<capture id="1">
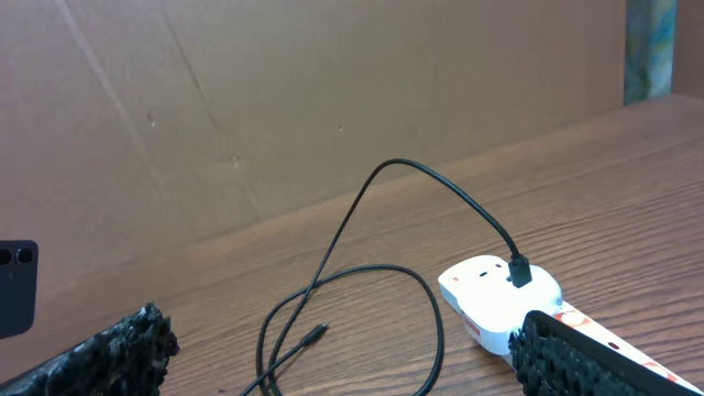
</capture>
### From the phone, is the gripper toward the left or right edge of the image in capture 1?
right

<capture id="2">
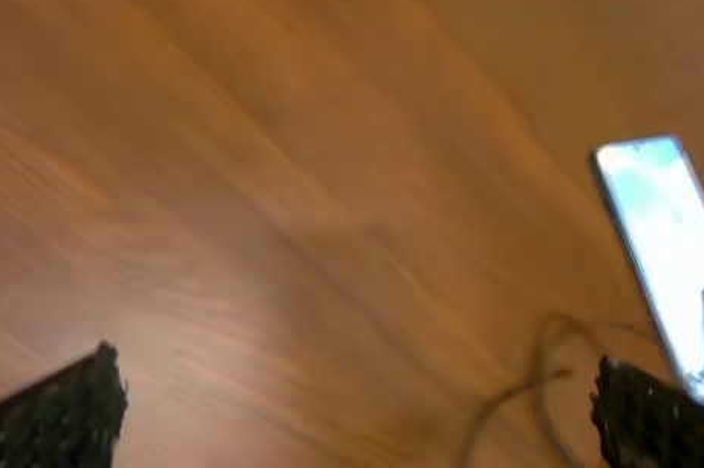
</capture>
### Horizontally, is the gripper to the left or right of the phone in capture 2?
left

